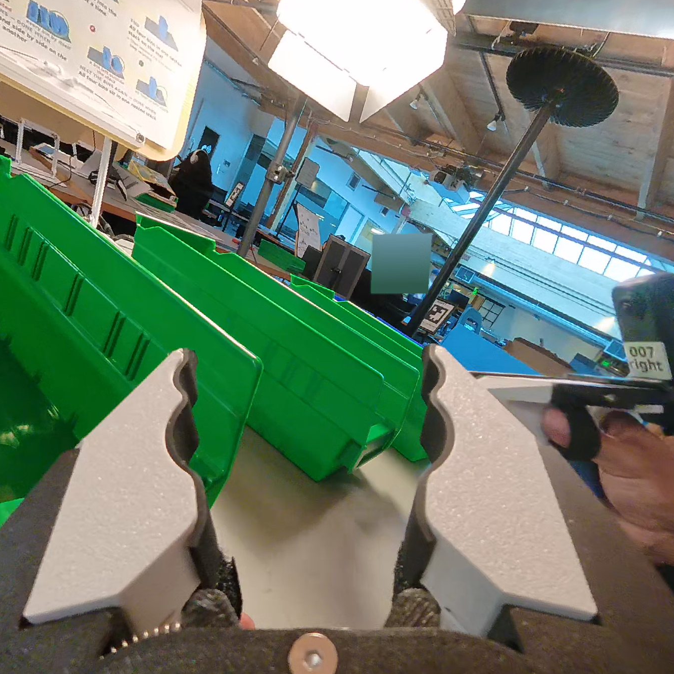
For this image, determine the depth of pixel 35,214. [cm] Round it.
I'd estimate 26 centimeters.
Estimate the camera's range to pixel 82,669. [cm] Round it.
Its depth is about 5 centimeters.
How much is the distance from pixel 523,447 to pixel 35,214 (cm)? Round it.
Somewhere around 31 centimeters.
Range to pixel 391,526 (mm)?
Somewhere near 299 millimeters.
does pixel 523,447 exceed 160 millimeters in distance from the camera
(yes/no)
no
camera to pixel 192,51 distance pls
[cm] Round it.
It's 65 centimeters away.
